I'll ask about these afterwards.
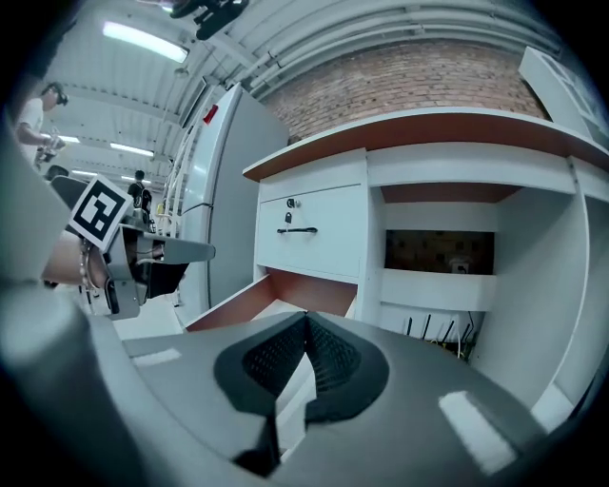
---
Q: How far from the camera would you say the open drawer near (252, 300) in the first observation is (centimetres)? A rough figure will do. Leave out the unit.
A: 39
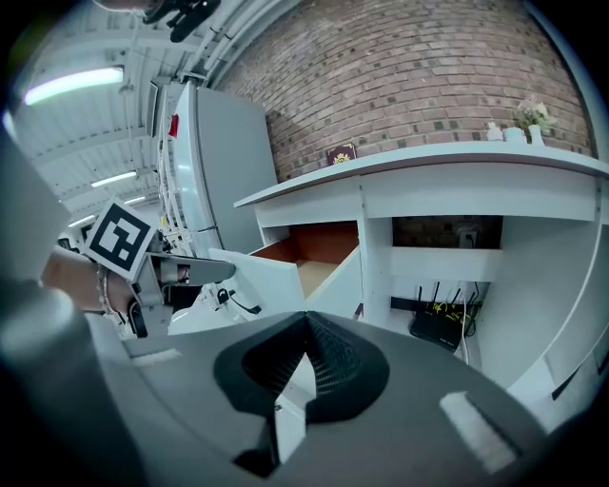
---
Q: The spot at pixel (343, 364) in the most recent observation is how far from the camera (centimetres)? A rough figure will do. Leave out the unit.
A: 6
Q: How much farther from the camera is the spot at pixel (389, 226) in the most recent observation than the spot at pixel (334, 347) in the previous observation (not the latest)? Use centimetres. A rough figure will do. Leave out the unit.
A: 44
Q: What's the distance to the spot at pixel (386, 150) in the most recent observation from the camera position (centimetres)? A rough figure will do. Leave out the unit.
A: 58
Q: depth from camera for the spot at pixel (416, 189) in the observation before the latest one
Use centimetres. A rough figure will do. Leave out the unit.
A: 42
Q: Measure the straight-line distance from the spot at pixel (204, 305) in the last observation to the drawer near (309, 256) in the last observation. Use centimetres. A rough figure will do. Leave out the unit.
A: 129
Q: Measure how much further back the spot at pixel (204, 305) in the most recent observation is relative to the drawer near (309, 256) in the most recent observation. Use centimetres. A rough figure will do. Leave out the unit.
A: 61
